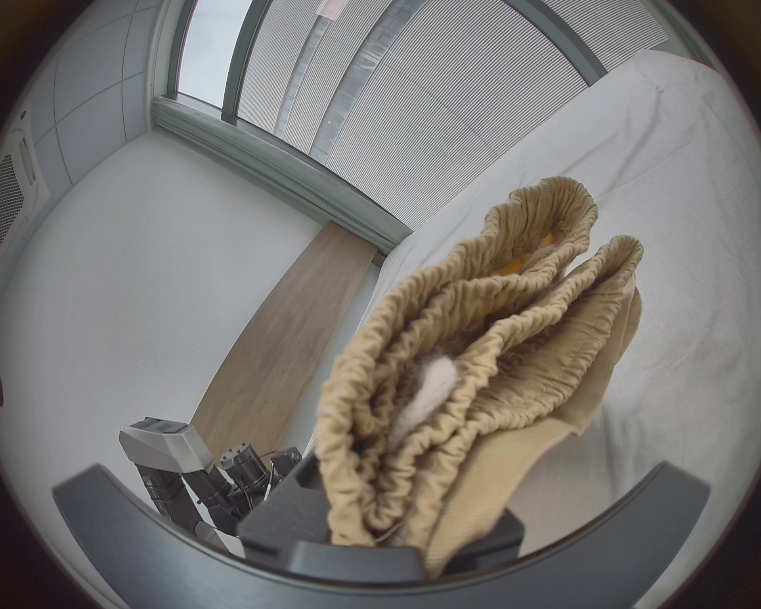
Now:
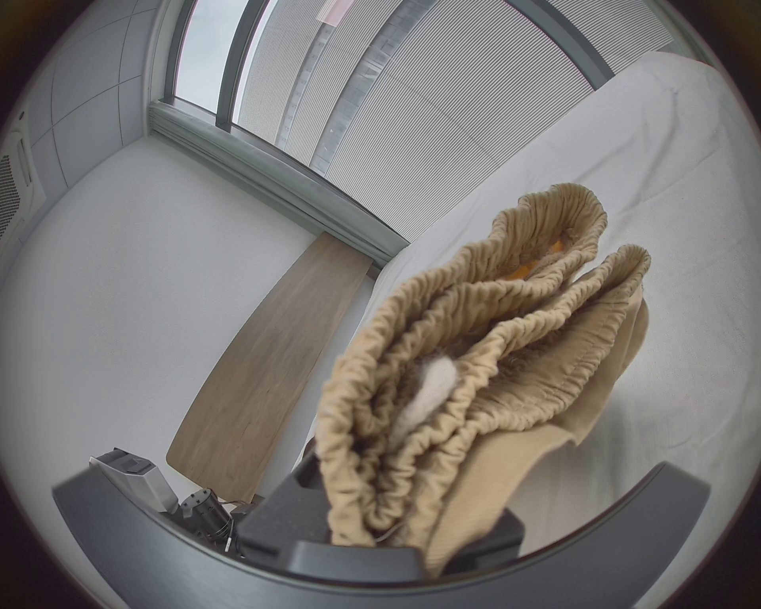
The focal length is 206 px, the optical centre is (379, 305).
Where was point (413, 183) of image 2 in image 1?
[415, 173]
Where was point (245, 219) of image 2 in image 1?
[254, 210]
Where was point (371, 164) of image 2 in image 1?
[375, 156]
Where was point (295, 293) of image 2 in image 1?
[306, 278]
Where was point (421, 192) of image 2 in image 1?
[423, 182]
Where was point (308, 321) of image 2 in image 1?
[319, 305]
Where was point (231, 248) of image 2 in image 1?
[242, 237]
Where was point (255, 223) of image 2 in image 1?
[263, 213]
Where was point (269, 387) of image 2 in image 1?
[284, 367]
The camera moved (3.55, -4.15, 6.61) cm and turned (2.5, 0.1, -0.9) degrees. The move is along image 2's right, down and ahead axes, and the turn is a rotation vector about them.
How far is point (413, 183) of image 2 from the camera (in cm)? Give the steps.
Match in image 1: (415, 173)
Lens distortion: too large to triangulate
Estimated depth ≈ 99.4 cm
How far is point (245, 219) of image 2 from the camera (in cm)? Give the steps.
Match in image 1: (254, 210)
Lens distortion: too large to triangulate
Estimated depth ≈ 109.1 cm
